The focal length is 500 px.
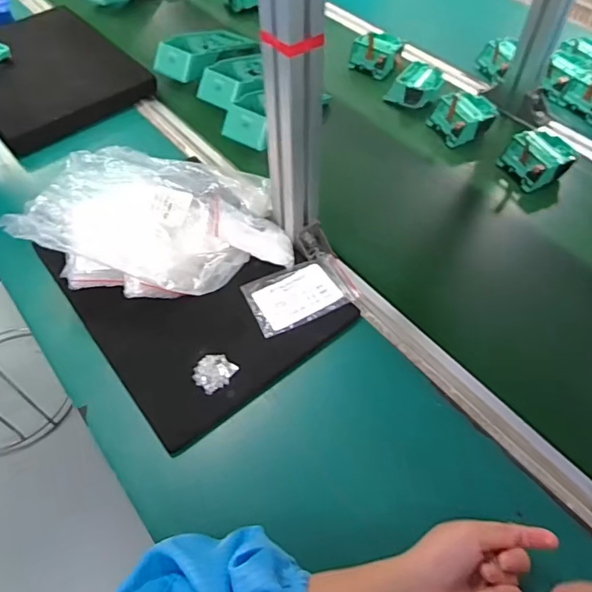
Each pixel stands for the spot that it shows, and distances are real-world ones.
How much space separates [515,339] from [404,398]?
19.6 cm

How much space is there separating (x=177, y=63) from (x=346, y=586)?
78.1 cm

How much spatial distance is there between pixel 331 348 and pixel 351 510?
16.3 centimetres

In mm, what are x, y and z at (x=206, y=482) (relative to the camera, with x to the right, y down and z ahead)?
(-84, 174, 464)

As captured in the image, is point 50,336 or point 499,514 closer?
point 499,514

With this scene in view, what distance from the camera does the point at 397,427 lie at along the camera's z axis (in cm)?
48.3

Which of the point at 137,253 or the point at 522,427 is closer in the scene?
the point at 522,427

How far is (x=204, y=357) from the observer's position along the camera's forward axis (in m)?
0.523

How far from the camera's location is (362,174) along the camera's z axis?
69.3 cm

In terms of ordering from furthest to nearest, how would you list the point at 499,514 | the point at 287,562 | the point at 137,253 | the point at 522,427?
the point at 137,253
the point at 522,427
the point at 499,514
the point at 287,562

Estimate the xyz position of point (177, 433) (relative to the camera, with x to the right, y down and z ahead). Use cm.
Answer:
(-11.6, 13.5, 48.8)

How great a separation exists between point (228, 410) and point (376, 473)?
0.156 m

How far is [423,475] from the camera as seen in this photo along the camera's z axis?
45.9cm

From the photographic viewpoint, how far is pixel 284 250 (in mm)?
587

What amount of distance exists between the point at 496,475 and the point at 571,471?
6.9cm

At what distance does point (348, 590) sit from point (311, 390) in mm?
191

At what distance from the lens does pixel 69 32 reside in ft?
2.888

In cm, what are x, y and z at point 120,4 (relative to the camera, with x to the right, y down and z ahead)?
(-35.4, -58.8, 100.1)

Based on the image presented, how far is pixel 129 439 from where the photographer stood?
1.572ft

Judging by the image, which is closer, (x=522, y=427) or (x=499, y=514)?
(x=499, y=514)

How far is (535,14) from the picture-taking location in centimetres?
67.7

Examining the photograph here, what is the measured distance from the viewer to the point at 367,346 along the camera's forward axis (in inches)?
20.97

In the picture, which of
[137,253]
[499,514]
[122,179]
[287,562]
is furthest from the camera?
[122,179]
